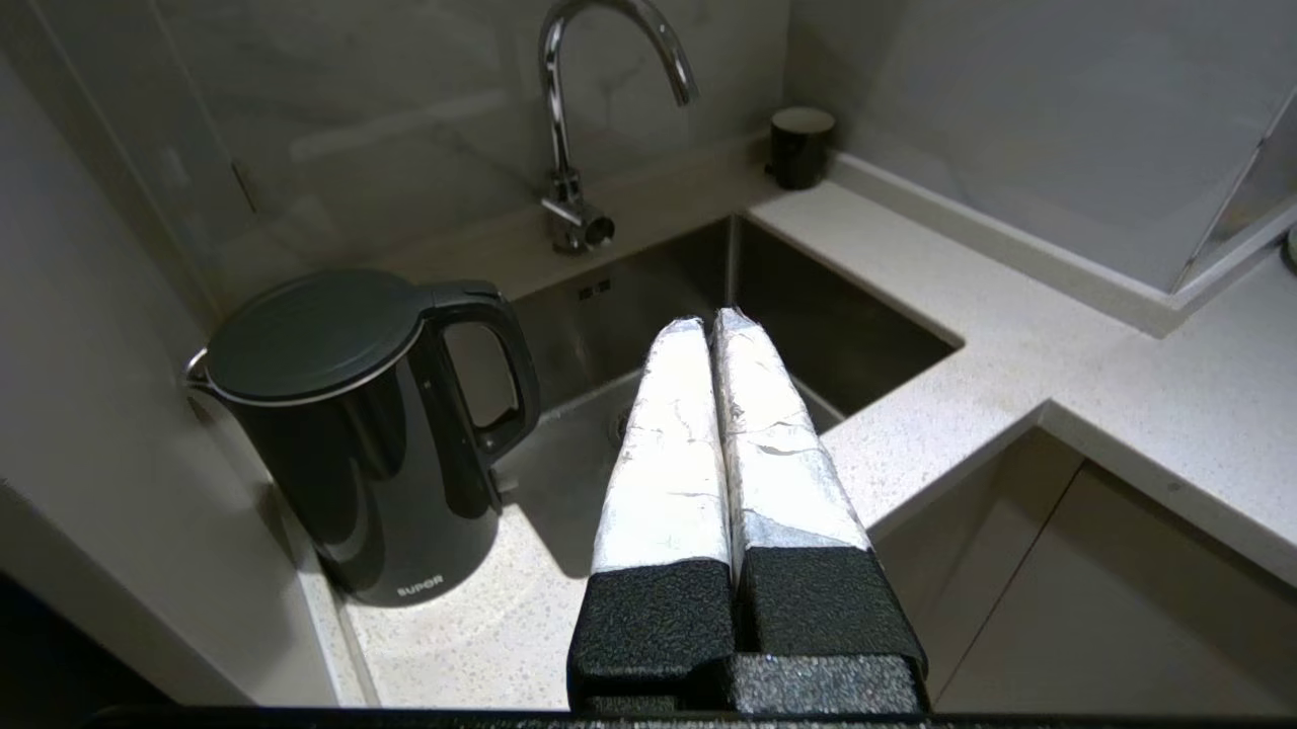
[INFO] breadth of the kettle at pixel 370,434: 0.194 m
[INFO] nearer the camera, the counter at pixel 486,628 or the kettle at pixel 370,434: The kettle
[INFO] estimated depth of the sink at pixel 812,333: 0.946 m
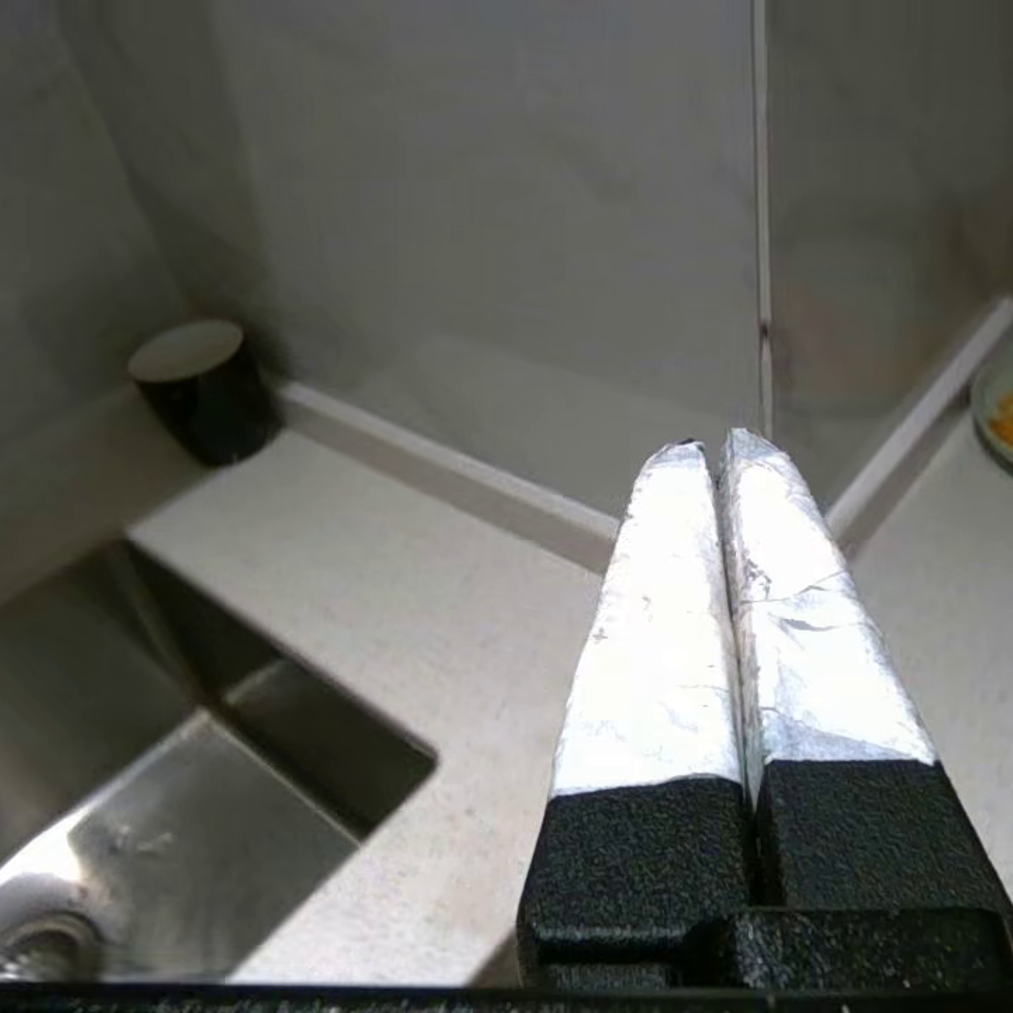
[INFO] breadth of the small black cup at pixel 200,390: 0.087 m
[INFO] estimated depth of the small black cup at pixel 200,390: 0.722 m
